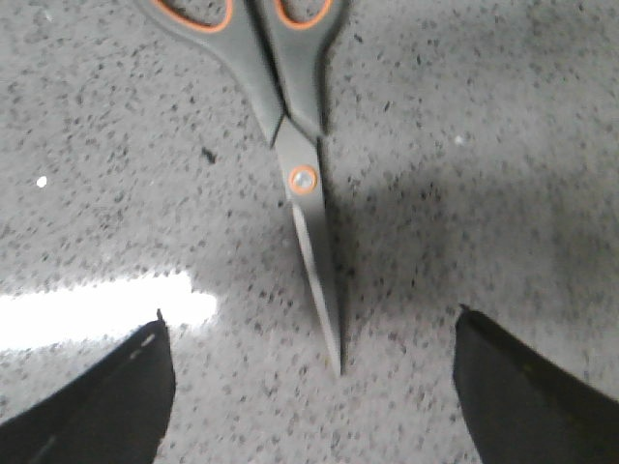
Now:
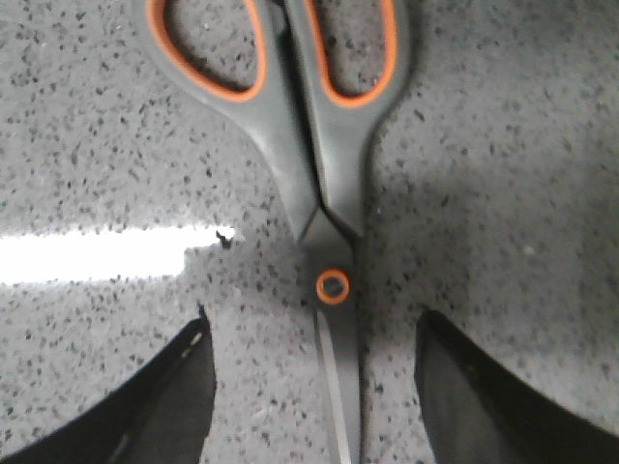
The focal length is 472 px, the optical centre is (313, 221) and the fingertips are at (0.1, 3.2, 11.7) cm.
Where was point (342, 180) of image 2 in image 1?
[301, 87]
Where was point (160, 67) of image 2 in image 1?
[148, 12]
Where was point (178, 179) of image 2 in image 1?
[167, 108]
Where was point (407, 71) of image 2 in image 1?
[343, 1]
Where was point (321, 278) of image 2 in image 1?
[292, 174]
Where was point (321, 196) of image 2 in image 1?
[286, 106]
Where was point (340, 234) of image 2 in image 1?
[305, 137]
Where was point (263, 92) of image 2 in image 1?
[232, 22]
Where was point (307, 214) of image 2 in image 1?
[275, 120]
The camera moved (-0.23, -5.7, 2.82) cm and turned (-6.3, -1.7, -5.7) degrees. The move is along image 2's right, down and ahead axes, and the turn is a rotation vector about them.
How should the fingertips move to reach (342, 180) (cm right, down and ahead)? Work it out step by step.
Match in image 1: (301, 87)
Lens distortion: small
Corrected for the turn = (301, 87) rotated by (6.3, 1.7, 5.7) degrees = (331, 29)
Shift in y = 29 - 180 = -151 px
Pixels from centre = 29 - 221 = -192 px
Depth = (focal length × move down - pixels from centre × move ahead) / shift = (472 × (-5.7) - (-192) × 2.82) / (-151) = (-2690.4 - (-541.44)) / (-151) = -2148.96 / (-151) = 14.2 cm
Right of the camera = (x - centre x) × depth / focal length = (342 - 313) × 14.2 / 472 = 0.9 cm
Down from the camera = (y - centre y) × depth / focal length = (180 - 221) × 14.2 / 472 = -1.2 cm
Offset = (right, down, depth) - fingertips = (0.9, -1.2, 14.2) - (0.1, 3.2, 11.7) = (0.8, -4.4, 2.5) cm
Between the fingers? no
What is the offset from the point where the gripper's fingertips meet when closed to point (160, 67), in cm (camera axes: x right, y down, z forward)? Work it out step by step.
Match in image 1: (148, 12)
Lens distortion: small
Corrected for the turn = (148, 12) rotated by (6.3, 1.7, 5.7) degrees = (179, -67)
Shift in y = -67 - 67 = -134 px
Pixels from centre = -67 - 221 = -288 px
Depth = (focal length × move down - pixels from centre × move ahead) / shift = (472 × (-5.7) - (-288) × 2.82) / (-134) = (-2690.4 - (-812.16)) / (-134) = -1878.24 / (-134) = 14.0 cm
Right of the camera = (x - centre x) × depth / focal length = (160 - 313) × 14.0 / 472 = -4.5 cm
Down from the camera = (y - centre y) × depth / focal length = (67 - 221) × 14.0 / 472 = -4.6 cm
Offset = (right, down, depth) - fingertips = (-4.5, -4.6, 14.0) - (0.1, 3.2, 11.7) = (-4.6, -7.8, 2.3) cm
Between the fingers? no
